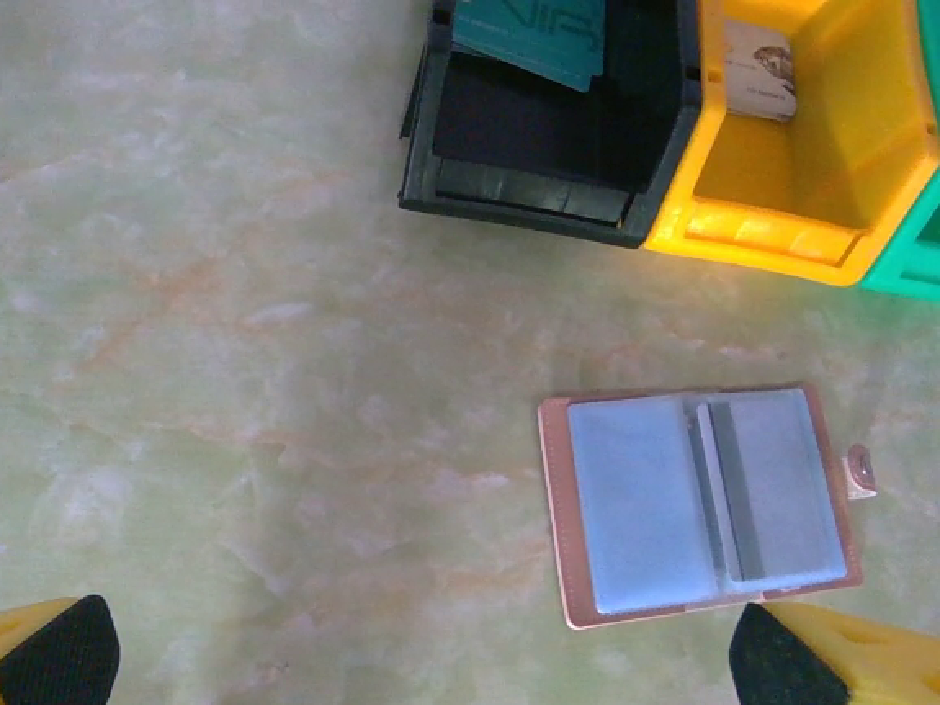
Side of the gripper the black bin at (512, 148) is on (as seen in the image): right
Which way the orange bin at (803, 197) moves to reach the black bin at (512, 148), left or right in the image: left.
